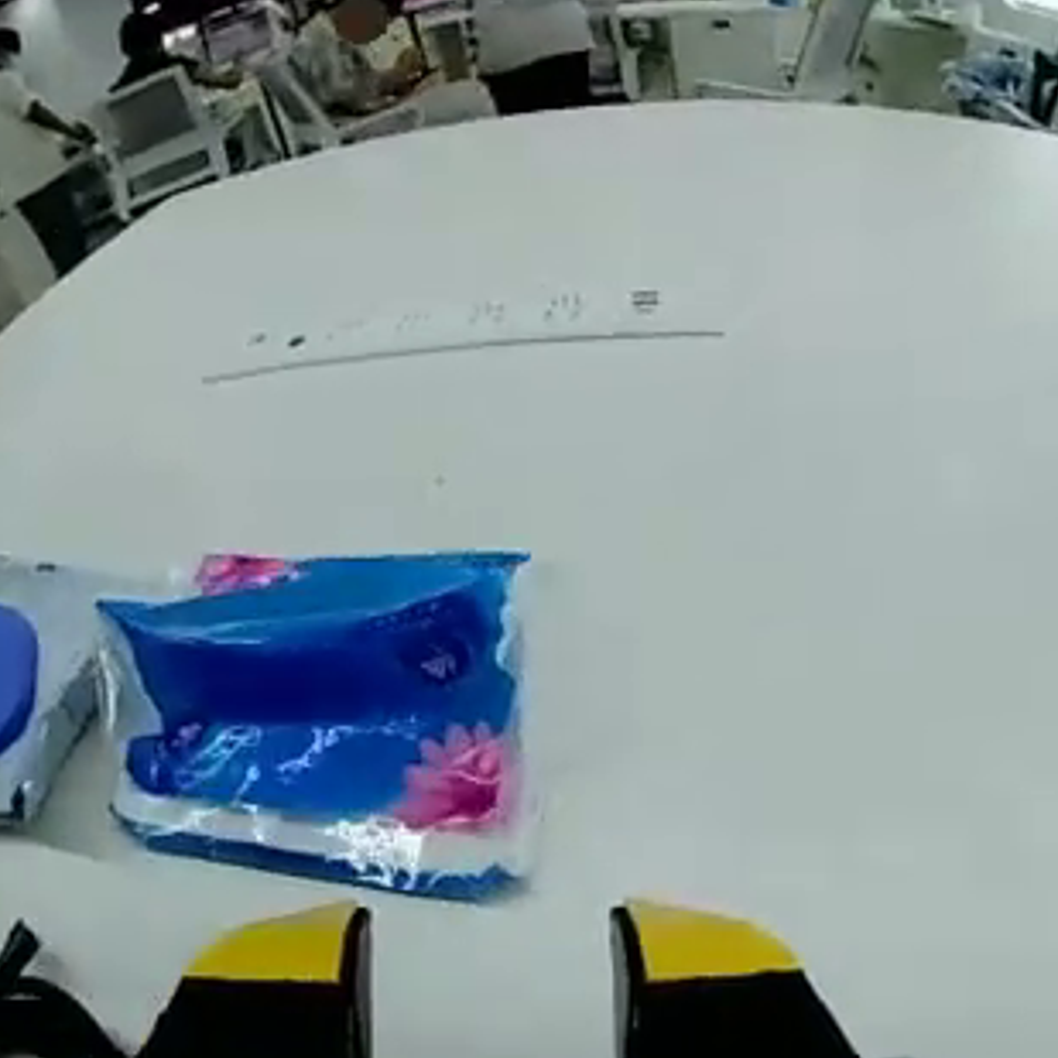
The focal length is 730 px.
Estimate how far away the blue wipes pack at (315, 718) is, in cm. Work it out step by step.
Actual span ≈ 8.3 cm
Endpoints: (315, 559), (315, 874)
Apparent span = 874 - 559 = 315 px
Distance = focal length × actual span / apparent span = 730 × 8.3 / 315 = 19.2 cm
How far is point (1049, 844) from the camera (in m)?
0.134
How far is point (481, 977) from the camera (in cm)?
15.1
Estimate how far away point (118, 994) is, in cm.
16.0
